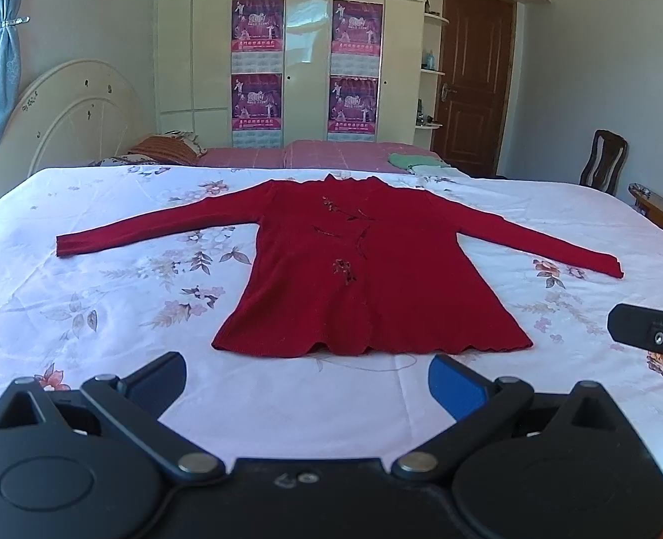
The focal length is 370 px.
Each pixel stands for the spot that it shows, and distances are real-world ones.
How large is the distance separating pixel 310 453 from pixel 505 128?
378.1cm

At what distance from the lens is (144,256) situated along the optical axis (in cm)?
46.6

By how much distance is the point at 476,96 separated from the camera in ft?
9.953

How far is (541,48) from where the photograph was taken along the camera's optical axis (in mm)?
2463

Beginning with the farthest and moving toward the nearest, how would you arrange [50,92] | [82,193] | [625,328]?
[50,92], [82,193], [625,328]

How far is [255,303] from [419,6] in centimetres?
279.6

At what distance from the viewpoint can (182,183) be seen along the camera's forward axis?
703 millimetres

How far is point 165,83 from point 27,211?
2.149m

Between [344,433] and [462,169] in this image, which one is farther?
[462,169]

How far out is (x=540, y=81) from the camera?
2.611m

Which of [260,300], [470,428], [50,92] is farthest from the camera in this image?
[50,92]

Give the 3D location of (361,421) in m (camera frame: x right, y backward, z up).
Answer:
(0.025, -0.273, -0.119)

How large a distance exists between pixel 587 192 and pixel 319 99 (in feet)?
6.999

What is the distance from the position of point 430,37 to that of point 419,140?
37.35 inches

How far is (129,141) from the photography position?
5.707ft

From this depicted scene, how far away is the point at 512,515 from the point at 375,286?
385 mm

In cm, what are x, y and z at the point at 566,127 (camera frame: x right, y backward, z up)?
(194.8, -243.2, 115.2)

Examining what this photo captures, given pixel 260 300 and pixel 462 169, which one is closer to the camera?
pixel 260 300

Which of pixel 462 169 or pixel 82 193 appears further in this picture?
pixel 462 169

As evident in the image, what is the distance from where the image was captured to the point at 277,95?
8.027 ft

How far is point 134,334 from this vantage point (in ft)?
1.098

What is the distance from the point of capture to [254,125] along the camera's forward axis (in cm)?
252.4

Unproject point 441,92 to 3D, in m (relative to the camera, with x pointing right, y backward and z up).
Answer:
(1.010, -2.975, 1.588)
